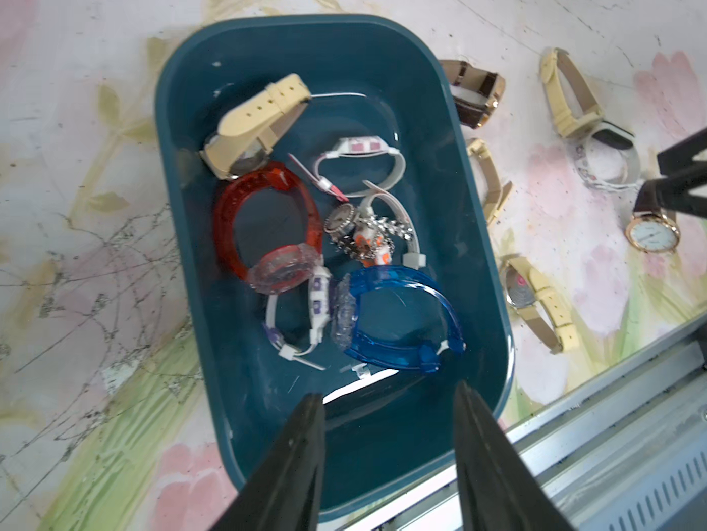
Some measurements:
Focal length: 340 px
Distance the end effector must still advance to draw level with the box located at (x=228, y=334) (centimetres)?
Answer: 8.1 centimetres.
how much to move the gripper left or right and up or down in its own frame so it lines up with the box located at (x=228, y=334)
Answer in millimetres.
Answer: 91 millimetres left; 51 millimetres down.
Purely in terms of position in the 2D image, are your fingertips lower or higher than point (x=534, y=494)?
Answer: Higher.
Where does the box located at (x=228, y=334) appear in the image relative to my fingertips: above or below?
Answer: Above.
